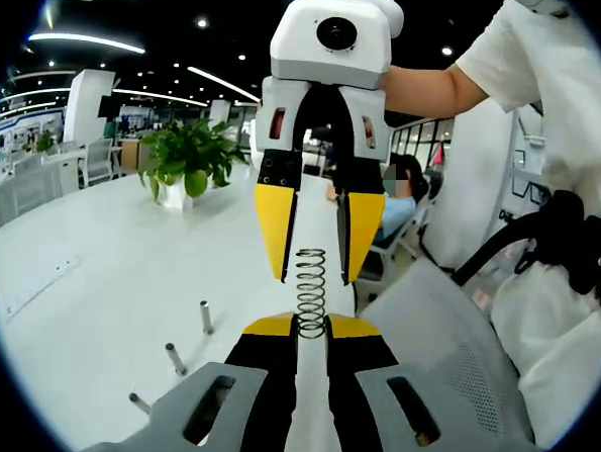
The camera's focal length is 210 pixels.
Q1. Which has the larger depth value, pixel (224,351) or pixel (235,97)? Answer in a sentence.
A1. Pixel (235,97) is further.

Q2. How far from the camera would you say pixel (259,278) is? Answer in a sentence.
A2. It's about 41.1 cm away.

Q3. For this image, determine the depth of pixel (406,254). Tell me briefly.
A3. 251.3 cm.

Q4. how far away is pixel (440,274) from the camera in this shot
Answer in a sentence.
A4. Pixel (440,274) sits about 24.3 cm away.

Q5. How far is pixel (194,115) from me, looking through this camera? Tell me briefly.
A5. Looks like 524.5 cm.

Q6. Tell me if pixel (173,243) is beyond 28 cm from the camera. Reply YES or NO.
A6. YES

